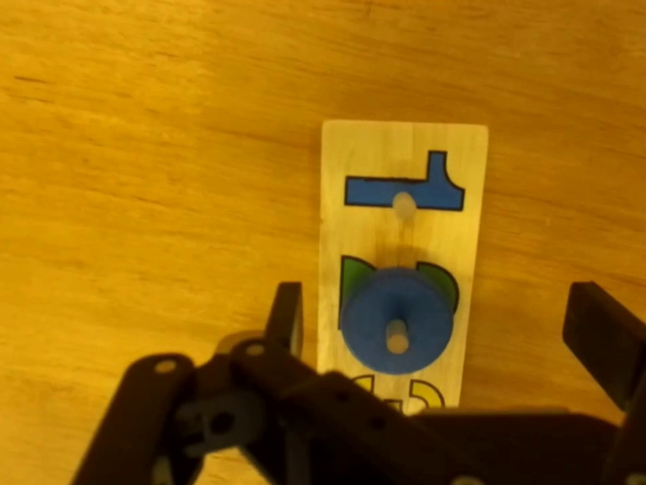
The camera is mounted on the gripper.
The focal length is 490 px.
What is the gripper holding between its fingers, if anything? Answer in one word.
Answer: nothing
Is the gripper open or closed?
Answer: open
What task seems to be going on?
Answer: moving discs on a peg board
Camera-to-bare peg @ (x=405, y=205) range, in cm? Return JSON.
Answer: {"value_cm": 16.8}
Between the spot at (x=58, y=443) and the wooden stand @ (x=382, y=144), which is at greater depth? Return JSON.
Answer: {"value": "spot at (x=58, y=443)"}
